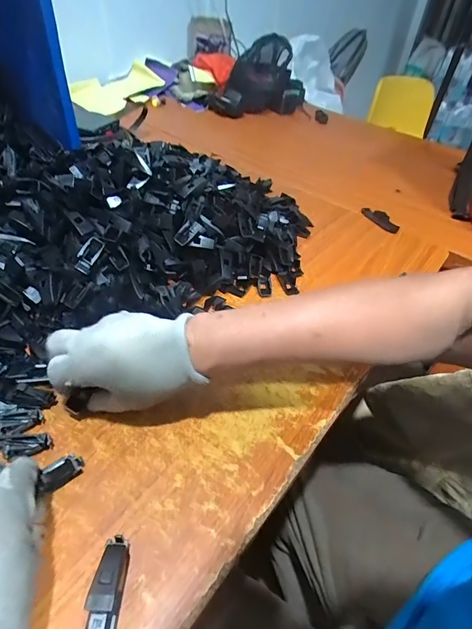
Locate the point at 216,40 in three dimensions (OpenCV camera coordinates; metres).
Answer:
(-0.057, -0.788, 1.083)

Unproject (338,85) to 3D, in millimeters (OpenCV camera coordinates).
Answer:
(396, -886, 1453)

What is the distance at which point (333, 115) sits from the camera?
42.19 inches

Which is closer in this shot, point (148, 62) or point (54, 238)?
point (54, 238)

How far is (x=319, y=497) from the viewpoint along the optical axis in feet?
1.550

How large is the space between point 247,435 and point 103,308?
8.29 inches

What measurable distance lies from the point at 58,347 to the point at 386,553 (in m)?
0.400

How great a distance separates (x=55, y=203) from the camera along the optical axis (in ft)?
1.413

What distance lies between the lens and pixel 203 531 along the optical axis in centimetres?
29.5

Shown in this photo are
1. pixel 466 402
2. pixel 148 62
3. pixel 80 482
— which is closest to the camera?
pixel 80 482

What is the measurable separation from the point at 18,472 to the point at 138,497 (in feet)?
0.312

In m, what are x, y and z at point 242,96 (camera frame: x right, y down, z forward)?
(0.017, -0.583, 1.006)

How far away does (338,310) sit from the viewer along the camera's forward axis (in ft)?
0.972

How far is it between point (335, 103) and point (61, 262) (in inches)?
56.73

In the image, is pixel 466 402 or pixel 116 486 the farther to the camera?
pixel 466 402

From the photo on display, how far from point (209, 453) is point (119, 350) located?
125mm

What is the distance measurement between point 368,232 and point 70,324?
1.610 ft

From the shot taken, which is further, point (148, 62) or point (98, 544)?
point (148, 62)

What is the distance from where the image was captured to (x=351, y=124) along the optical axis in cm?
103.1

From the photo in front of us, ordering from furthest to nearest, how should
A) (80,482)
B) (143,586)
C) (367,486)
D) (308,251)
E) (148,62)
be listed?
1. (148,62)
2. (308,251)
3. (367,486)
4. (80,482)
5. (143,586)

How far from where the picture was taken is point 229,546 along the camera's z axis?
0.947 ft

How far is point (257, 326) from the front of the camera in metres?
0.309

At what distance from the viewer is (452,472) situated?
1.571ft
